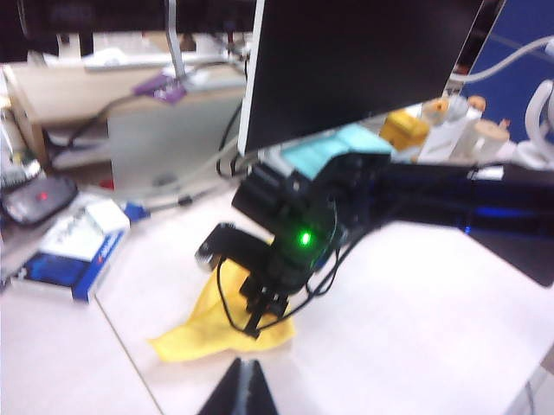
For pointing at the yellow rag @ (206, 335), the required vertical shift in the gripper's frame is down.
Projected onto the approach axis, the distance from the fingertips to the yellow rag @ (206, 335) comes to 282 millimeters.
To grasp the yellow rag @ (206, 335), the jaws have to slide left.
